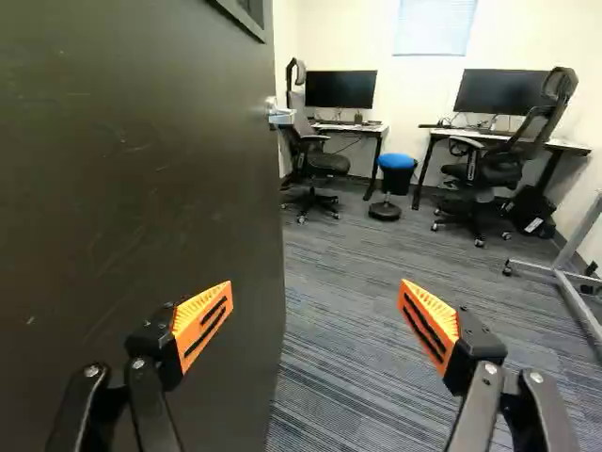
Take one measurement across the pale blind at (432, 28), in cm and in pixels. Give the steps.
Actual size ≈ 69.8 cm
Opposite edges: (395, 28), (470, 28)
Size in the image = 470 - 395 = 75 px
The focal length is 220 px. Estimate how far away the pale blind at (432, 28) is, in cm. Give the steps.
Distance from the camera = focal length * actual size / size in the image = 220 * 69.8 / 75 = 204.7 cm
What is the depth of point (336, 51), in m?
2.565
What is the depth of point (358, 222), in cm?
219.4
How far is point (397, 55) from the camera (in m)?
2.365
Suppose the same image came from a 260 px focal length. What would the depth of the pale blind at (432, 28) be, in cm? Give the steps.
Distance from the camera = focal length * actual size / size in the image = 260 * 69.8 / 75 = 242.0 cm
